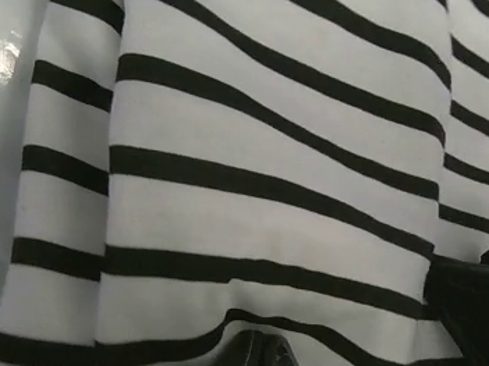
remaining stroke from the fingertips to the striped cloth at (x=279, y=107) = 4.0 cm.
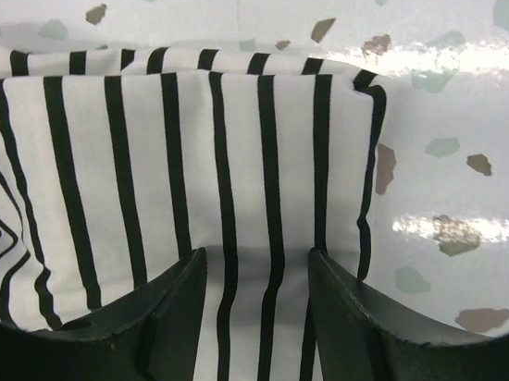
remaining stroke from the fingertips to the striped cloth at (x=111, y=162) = 2.1 cm.
